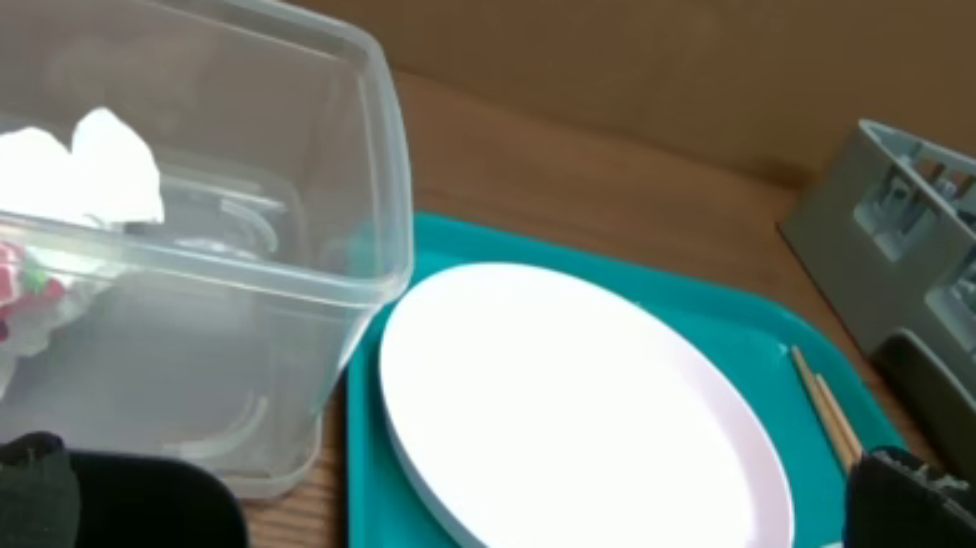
Compared with the jaws, the white tissue at [83, 183] is off to the left.
The z-distance from the camera to the white tissue at [83, 183] is 12.4 inches.
Compared with the fingertips, the small plate at [588, 454] sits off to the side by 2.1 inches right.
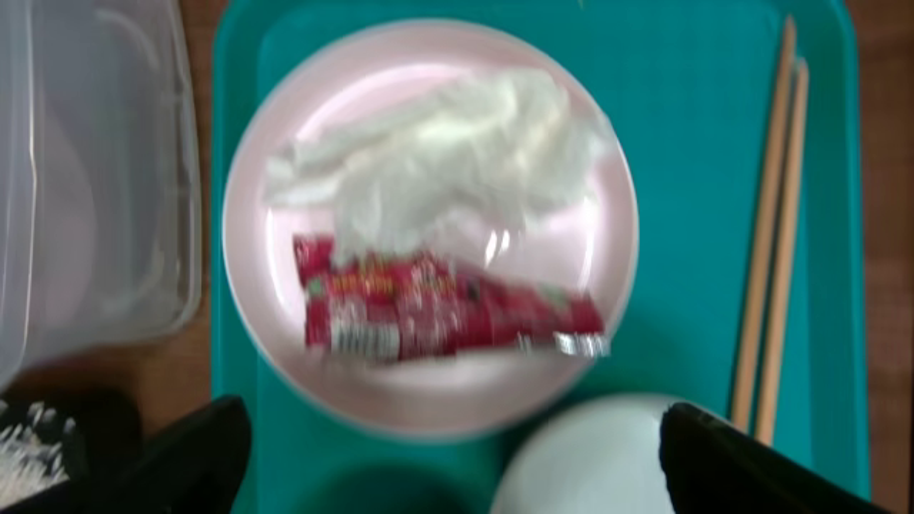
Compared with the jaws, the white tissue at [483, 149] is off to the right.
The z-distance from the camera to the white tissue at [483, 149] is 8.8 inches.
Compared with the fingertips, the red snack wrapper at [410, 307] sits off to the side by 0.8 inches left.
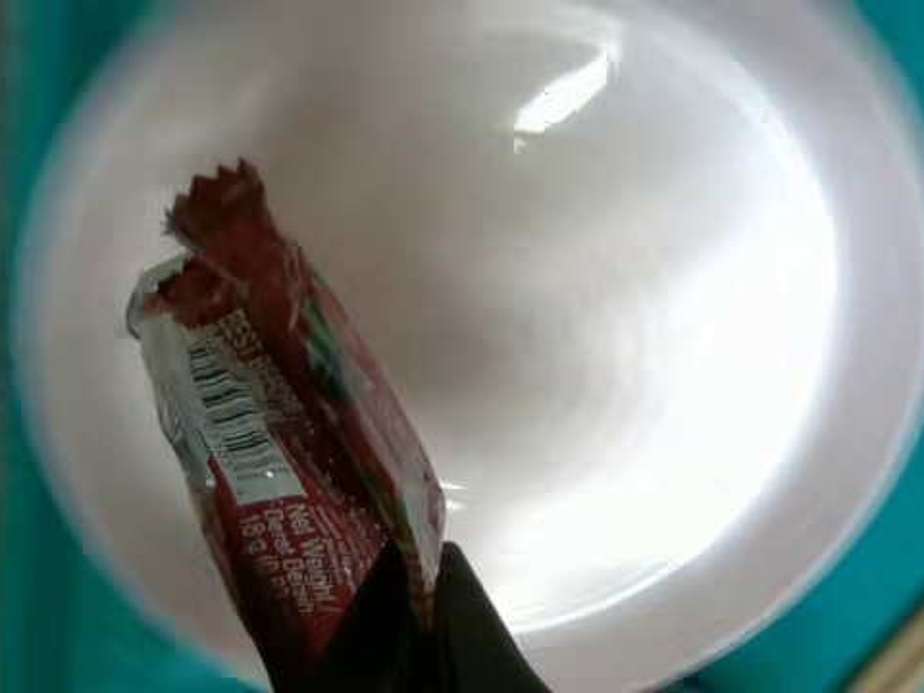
Compared with the jaws, the large plate at [603, 199] is off to the right.
The z-distance from the camera to the large plate at [603, 199] is 5.4 inches.
Compared with the fingertips, the red snack wrapper at [312, 482] sits off to the side by 0.6 inches left.
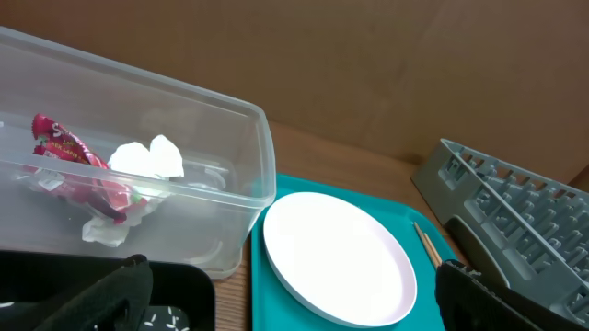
Compared with the jaws, the red snack wrapper at [62, 146] is off to the left.
The z-distance from the camera to the red snack wrapper at [62, 146] is 10.3 inches.
Compared with the fingertips, the small plate at [340, 263] sits off to the side by 2.1 inches right.
